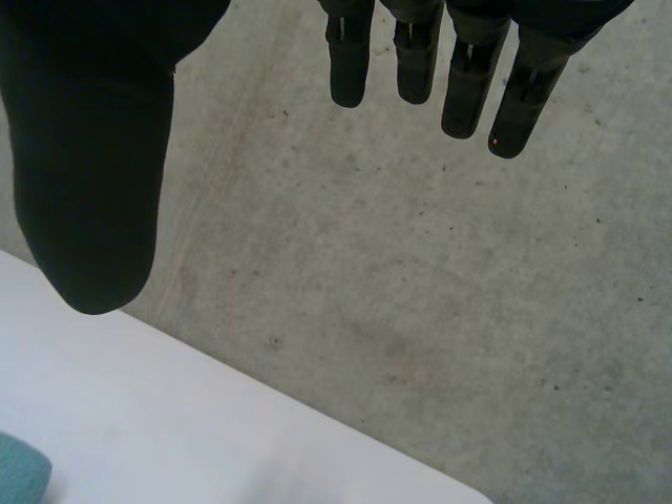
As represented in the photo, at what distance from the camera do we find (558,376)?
638 mm

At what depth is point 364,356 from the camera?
2.226ft

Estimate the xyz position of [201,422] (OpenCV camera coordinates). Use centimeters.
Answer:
(-17.0, 22.6, 53.4)

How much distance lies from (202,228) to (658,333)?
28.76 inches

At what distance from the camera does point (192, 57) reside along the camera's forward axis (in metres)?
0.68

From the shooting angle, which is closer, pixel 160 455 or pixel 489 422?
pixel 160 455

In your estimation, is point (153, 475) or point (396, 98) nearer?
point (153, 475)

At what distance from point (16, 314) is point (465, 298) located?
2.186ft

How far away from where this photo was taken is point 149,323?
2.384 feet

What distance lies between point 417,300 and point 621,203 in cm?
33.1

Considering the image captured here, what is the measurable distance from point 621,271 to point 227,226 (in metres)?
0.61

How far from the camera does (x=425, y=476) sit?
646 millimetres

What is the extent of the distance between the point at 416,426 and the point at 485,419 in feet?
0.36

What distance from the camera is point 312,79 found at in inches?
25.60

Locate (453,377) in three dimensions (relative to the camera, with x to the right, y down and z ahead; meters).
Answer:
(0.194, 0.207, 0.661)

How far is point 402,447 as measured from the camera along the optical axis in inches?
26.90

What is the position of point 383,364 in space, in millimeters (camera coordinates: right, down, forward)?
(84, 190, 675)

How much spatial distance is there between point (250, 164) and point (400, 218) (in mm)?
259

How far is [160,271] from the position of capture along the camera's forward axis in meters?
0.72

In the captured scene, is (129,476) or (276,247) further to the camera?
(276,247)

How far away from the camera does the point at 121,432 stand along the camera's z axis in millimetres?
461
